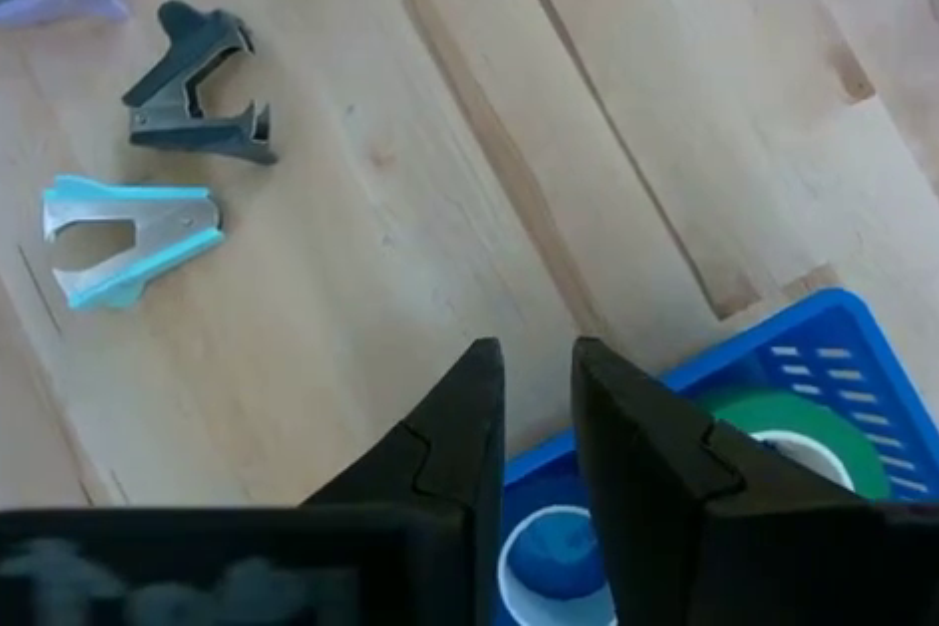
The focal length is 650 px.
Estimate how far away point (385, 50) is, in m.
0.233
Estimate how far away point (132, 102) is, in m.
0.224
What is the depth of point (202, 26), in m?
0.209
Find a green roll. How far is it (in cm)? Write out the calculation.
Location: (774, 415)
Edges: (727, 388), (886, 475)
Span in the image = sqrt((886 - 727)^2 + (475 - 388)^2) = 181 px
Real span ≈ 4.8 cm
Distance from the camera = focal length * real span / span in the image = 650 * 4.8 / 181 = 17.2 cm
